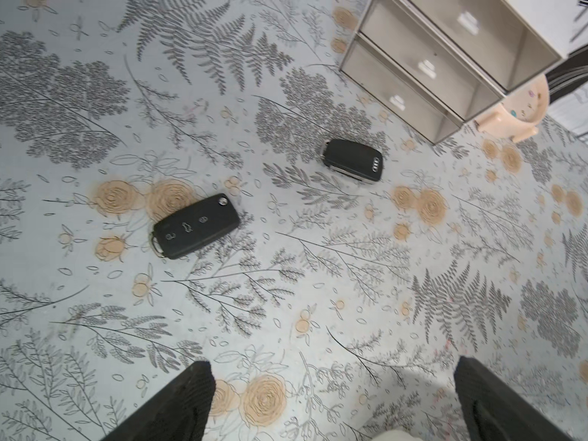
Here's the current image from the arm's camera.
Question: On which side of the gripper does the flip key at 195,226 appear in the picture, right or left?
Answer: left

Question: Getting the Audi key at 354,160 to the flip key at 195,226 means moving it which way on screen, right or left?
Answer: left

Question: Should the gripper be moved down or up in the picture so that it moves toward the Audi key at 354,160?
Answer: up

